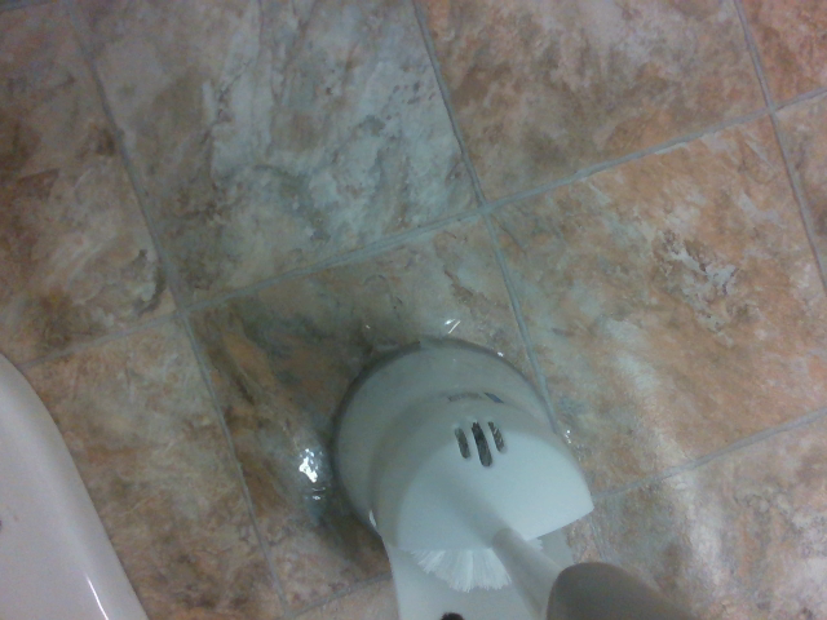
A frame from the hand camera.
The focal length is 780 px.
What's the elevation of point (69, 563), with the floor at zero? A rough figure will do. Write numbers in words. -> Two centimetres
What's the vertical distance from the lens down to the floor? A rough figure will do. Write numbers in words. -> Fifty centimetres
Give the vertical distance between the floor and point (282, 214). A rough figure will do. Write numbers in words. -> Zero centimetres
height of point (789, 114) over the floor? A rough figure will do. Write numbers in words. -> Zero centimetres
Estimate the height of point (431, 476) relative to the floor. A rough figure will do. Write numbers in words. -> Seventeen centimetres
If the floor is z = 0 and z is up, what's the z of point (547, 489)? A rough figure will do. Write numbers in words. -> Eighteen centimetres
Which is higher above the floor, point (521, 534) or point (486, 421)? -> Point (521, 534)
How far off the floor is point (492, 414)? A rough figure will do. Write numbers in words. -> Fifteen centimetres
